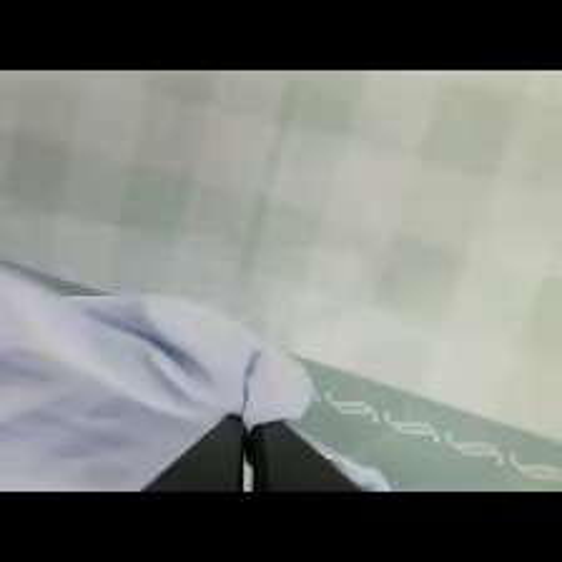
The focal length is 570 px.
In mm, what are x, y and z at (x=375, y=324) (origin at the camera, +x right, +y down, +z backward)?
(73, 7, -321)

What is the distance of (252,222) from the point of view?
33.3 cm

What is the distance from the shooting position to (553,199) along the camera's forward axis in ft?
0.96

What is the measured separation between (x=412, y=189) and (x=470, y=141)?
0.04m

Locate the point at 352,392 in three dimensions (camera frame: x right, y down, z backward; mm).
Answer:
(62, 46, -329)

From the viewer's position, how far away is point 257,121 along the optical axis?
1.064ft

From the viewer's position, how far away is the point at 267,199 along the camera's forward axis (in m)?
0.33

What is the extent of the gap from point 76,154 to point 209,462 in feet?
0.87

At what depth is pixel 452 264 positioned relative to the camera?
0.31 m

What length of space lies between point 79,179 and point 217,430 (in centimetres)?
23.9

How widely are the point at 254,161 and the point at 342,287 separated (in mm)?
87

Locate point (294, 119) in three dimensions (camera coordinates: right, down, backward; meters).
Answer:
(0.028, -0.108, -0.319)

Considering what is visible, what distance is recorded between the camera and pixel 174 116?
0.34m

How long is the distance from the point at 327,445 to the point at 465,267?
12.7cm

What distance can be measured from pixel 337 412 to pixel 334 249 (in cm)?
9.4

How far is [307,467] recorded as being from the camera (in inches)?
5.62

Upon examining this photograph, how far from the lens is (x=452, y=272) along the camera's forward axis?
30.9 centimetres

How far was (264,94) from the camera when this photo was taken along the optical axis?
0.32m
